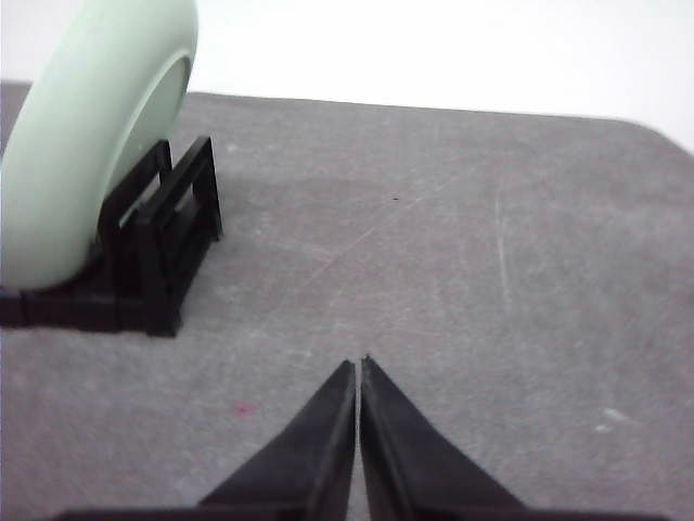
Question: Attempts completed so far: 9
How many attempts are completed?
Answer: 9 attempts have been completed so far.

Question: What is the distance between the camera and the spot at column 166, row 23? Measure in centimetres. Roughly is fine. Digits only.
Answer: 24

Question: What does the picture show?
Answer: A pale green rounded object, apparently a plate or dish, stands in a black rack on a worn grey surface, with dark gripper fingers at the bottom edge.

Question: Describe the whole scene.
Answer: A scuffed grey surface fills most of the view, with a plain white background behind it. On the left, a pale green dish-like object leans in a black slotted rack. Two dark, pointed gripper fingers reach in from the bottom edge.

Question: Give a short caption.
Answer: Pale green dish in black rack

Question: What's the depth of the green plate at column 88, row 130 in this frame? Measure in centimetres. Roughly is fine. Digits only.
Answer: 21

Question: In the actual world, the spot at column 322, row 422 is how far from the green plate at column 88, row 130? Measure in centimetres. Roughly is fine. Digits only.
Answer: 18

Question: What is the depth value of the spot at column 659, row 255? Measure in centimetres. Roughly is fine. Digits only.
Answer: 40

